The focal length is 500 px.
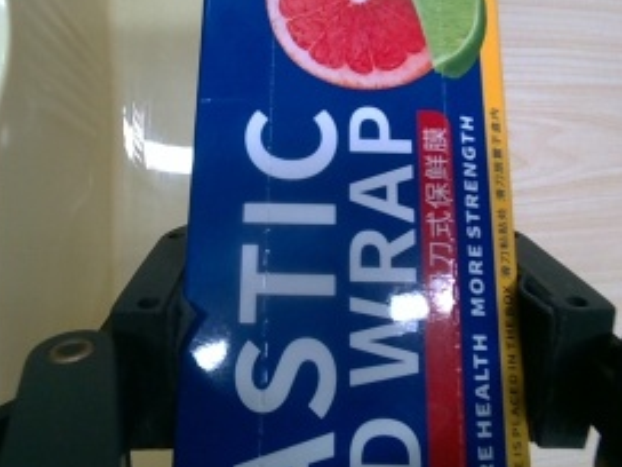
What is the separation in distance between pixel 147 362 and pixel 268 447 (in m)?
0.023

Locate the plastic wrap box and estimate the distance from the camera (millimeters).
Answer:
(341,236), 83 millimeters

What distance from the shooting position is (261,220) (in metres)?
0.083

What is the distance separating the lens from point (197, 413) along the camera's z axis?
76mm

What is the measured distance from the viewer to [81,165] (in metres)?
0.229

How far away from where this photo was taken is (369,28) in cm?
9.1

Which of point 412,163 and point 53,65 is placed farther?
point 53,65

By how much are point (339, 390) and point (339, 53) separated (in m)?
0.058

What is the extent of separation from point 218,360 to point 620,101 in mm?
390

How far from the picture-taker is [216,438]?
2.97 inches

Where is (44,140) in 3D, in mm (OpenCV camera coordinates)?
(-102, -35, 183)

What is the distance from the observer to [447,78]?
3.54 inches

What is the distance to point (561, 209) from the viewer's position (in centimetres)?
35.6

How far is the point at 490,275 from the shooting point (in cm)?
8.5

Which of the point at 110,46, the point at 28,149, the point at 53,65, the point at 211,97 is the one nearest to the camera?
the point at 211,97

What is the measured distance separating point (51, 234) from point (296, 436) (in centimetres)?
15.2

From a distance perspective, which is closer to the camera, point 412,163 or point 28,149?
point 412,163

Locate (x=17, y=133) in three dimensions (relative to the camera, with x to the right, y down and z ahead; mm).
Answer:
(-97, -33, 159)
